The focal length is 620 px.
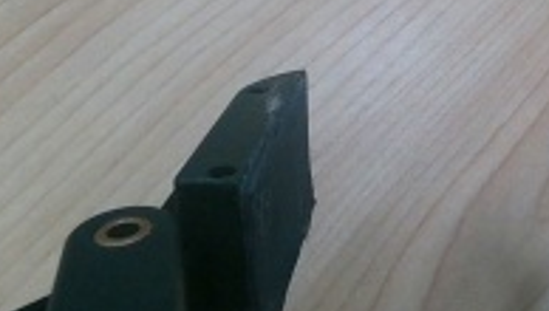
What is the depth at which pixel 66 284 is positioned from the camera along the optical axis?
0.213 feet

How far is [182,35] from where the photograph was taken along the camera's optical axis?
0.503ft

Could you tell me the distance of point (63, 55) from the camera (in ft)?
0.509

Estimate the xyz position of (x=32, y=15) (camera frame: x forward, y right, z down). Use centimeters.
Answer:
(16.2, -5.8, -3.5)

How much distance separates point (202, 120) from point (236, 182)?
0.233 ft

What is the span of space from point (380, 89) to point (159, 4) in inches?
2.38

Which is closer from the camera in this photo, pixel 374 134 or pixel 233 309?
pixel 233 309

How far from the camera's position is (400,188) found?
0.126 metres

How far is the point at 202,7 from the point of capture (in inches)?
6.18

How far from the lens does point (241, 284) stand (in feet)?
0.247

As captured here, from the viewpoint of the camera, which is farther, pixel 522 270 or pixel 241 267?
pixel 522 270

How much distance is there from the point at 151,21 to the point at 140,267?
4.01 inches

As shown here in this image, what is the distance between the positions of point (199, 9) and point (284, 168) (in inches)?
3.24

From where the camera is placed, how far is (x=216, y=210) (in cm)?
7.3

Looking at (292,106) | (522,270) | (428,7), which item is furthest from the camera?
(428,7)

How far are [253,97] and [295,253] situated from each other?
0.023 m

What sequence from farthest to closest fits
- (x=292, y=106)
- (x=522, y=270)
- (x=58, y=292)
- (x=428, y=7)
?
(x=428, y=7) → (x=522, y=270) → (x=292, y=106) → (x=58, y=292)

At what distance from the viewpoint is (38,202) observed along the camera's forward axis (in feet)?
0.448

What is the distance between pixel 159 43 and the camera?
0.502 feet

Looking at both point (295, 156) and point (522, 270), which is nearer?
point (295, 156)

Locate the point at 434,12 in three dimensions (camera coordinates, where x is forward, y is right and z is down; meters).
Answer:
(0.147, 0.040, -0.035)

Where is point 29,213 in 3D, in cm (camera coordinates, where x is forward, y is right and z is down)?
(13.6, -4.8, 1.1)

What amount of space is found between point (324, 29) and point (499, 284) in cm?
7.2
